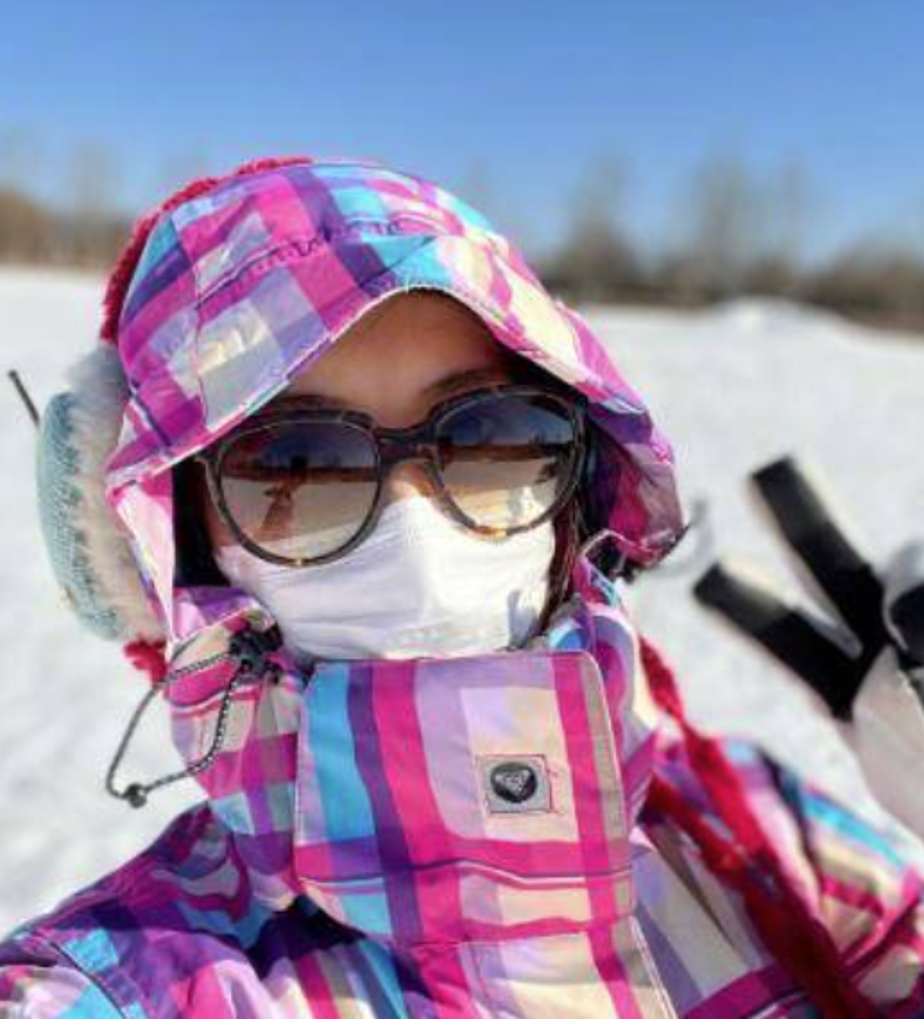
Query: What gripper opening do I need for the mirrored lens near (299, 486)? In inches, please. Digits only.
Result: 2.1
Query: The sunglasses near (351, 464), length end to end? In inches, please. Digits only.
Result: 5.8
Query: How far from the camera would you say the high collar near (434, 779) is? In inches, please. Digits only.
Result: 26.0
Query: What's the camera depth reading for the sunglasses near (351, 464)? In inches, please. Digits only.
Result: 26.7
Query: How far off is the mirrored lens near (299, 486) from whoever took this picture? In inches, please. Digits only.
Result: 26.6
